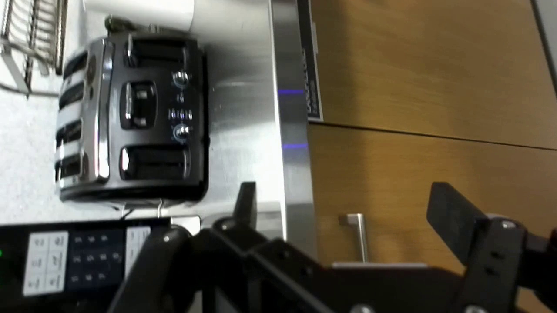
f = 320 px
[request] How far is the spot at 35,173 away from the spot at 396,159? (in m) Digits only.
[reply] 0.857
[request] Estimate the camera's range to the spot at 502,157. (in m) Digits only.
[reply] 0.592
[request] I'd like to know which is nearer the camera: the spot at 115,233 or the spot at 35,173.
[reply] spot at 115,233
